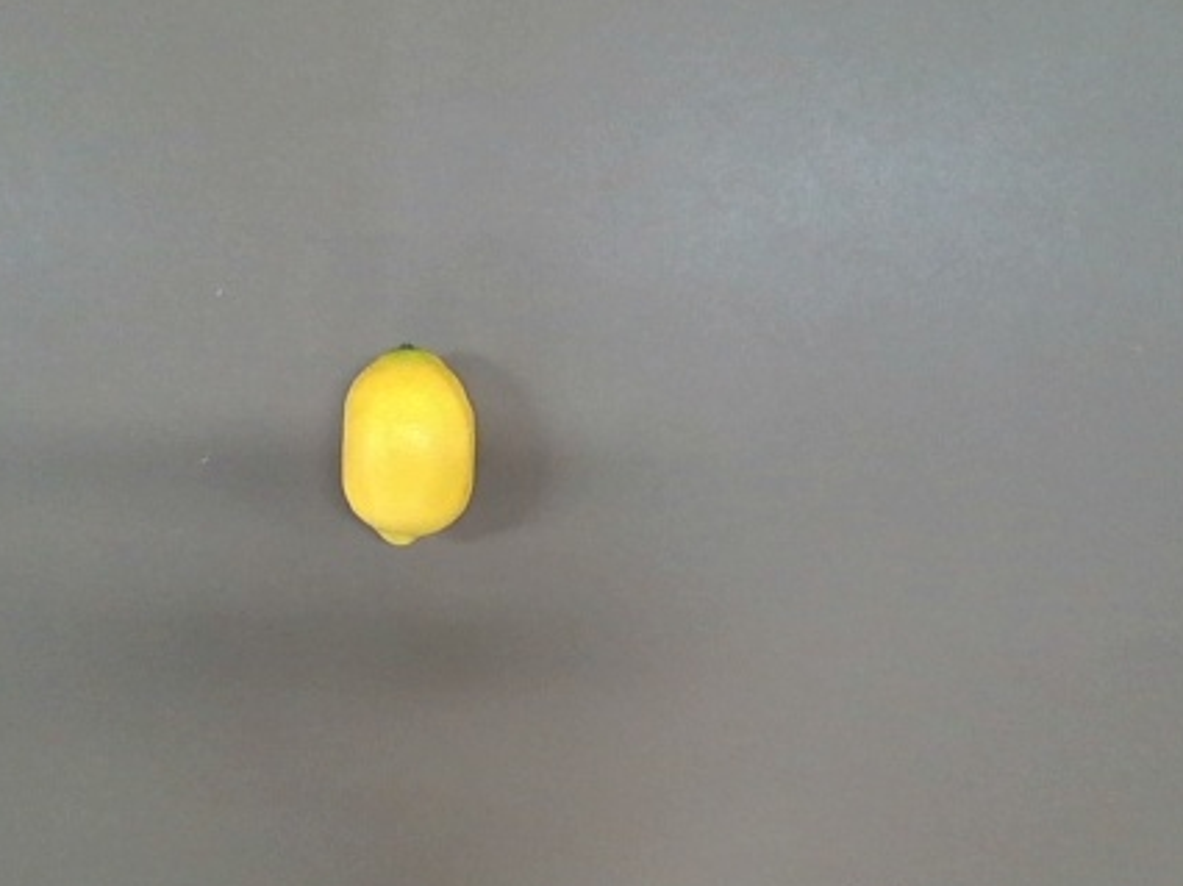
Q1. The lemon near (409, 412) — how wide is it in reality in inches?
A1. 2.3

Q2. What is the real-world size of the lemon near (409, 412) at its longest in inches?
A2. 3.5

Q3. What's the camera's distance to the lemon near (409, 412) in inches?
A3. 18.7

